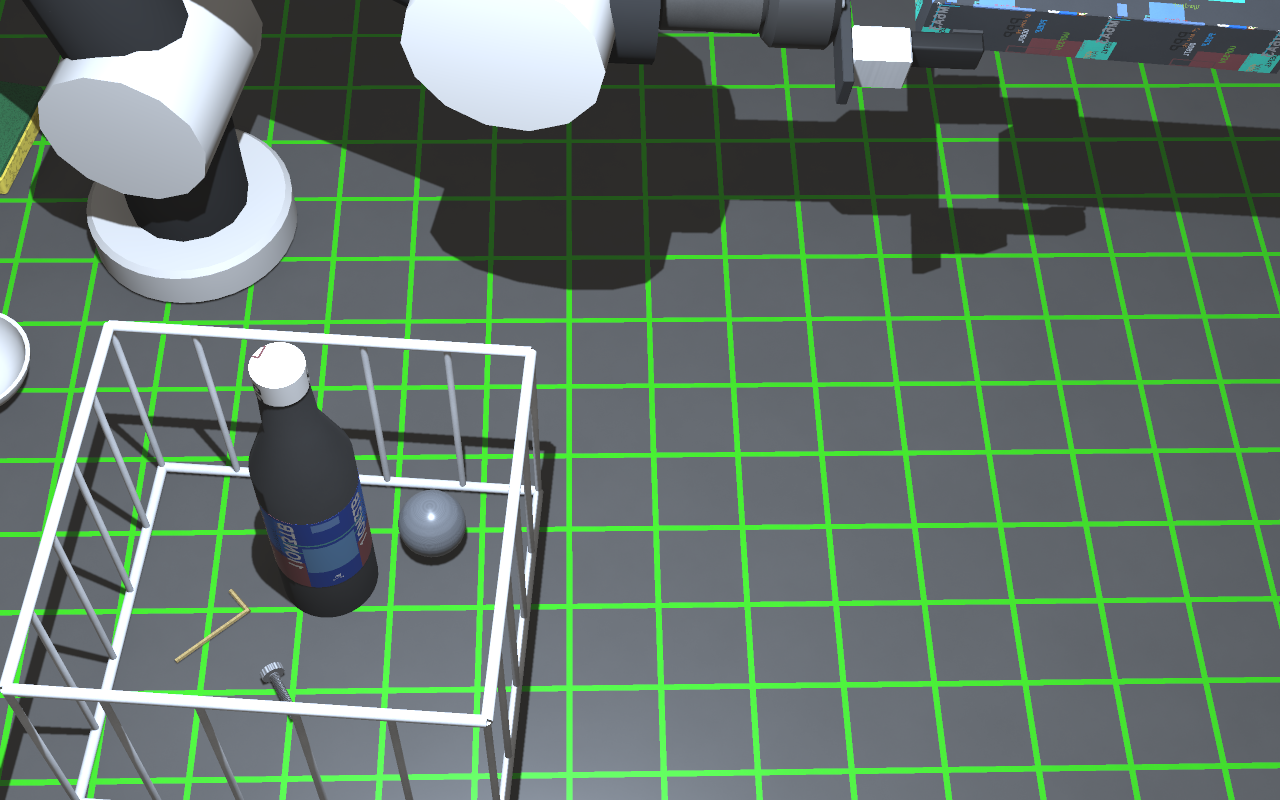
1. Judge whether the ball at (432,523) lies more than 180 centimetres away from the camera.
Nope.
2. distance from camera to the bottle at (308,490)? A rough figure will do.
Roughly 100 centimetres.
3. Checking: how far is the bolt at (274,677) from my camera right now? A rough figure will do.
Roughly 108 centimetres.
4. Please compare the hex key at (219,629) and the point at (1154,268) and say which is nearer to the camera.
The hex key at (219,629).
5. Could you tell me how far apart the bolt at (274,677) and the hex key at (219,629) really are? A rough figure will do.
Roughly 5 centimetres.
